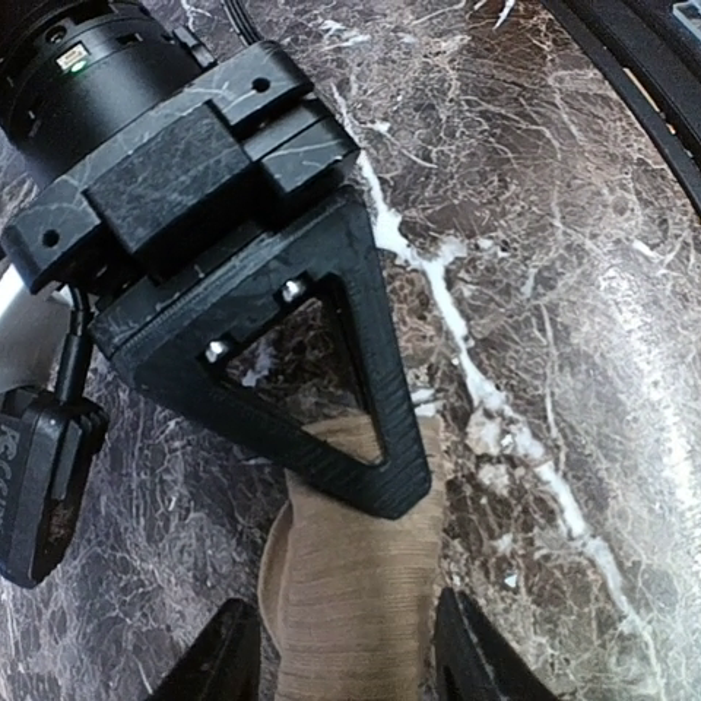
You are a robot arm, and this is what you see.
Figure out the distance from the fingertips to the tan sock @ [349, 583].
approximately 2.7 centimeters
